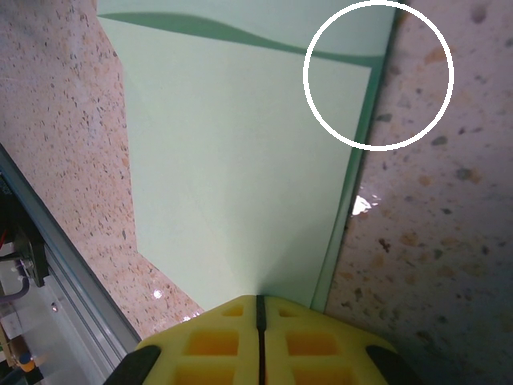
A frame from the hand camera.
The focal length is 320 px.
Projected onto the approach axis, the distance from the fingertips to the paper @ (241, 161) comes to 1.2 cm.
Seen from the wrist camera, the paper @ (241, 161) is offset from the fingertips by 0.6 cm left.
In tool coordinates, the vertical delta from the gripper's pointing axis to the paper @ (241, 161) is 4.3 cm up.
